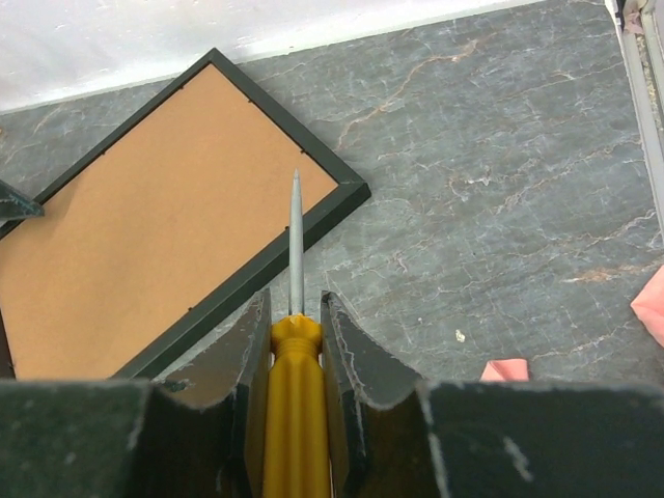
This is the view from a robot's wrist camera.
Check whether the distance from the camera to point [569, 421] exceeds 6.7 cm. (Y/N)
N

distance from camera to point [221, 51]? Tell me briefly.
Point [221, 51] sits about 62.9 cm away.

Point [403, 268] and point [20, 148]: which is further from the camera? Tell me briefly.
The more distant is point [20, 148].

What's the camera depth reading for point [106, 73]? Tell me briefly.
69.3 cm or so.

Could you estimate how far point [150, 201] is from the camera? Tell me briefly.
52.3 cm, roughly.

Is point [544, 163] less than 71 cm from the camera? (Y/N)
Y

